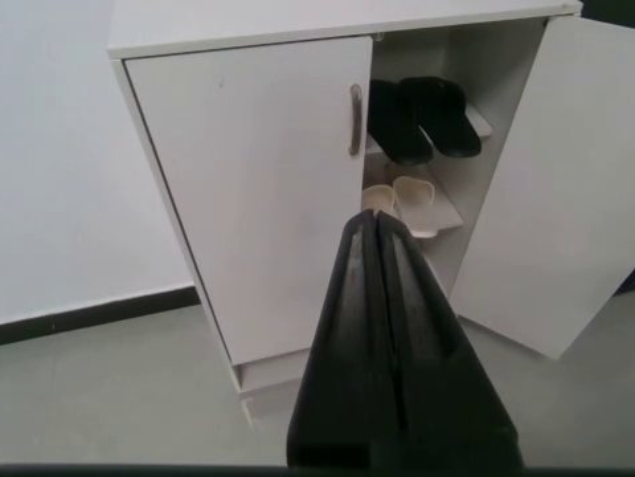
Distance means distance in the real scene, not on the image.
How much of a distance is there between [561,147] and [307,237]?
1.251ft

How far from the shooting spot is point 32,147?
0.75 meters

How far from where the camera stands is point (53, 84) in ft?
2.25

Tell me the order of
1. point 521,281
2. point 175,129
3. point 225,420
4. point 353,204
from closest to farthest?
1. point 175,129
2. point 353,204
3. point 521,281
4. point 225,420

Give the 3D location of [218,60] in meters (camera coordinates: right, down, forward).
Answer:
(-0.094, -0.171, 0.425)

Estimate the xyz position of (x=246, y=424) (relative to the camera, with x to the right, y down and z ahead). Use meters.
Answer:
(-0.153, 0.405, 0.954)

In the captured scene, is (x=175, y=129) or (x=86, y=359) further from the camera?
(x=86, y=359)

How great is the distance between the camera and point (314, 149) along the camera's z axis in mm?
529

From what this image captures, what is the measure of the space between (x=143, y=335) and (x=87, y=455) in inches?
11.12

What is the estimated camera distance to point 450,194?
2.879ft

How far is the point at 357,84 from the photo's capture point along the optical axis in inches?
18.92

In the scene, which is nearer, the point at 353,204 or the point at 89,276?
the point at 353,204

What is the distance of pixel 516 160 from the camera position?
0.64 m

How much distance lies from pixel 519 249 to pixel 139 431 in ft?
2.80

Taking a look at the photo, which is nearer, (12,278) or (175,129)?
(175,129)

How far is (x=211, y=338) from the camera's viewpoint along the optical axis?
42.63 inches

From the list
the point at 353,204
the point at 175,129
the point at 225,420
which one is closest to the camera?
the point at 175,129

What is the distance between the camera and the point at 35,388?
1.01 meters

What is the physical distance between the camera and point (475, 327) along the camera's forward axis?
109.3cm

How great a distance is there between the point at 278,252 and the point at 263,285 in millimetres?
78

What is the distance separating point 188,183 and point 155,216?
1.424 ft

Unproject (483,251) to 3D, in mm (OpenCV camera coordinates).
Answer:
(306, 23, 788)

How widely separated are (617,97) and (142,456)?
3.306ft
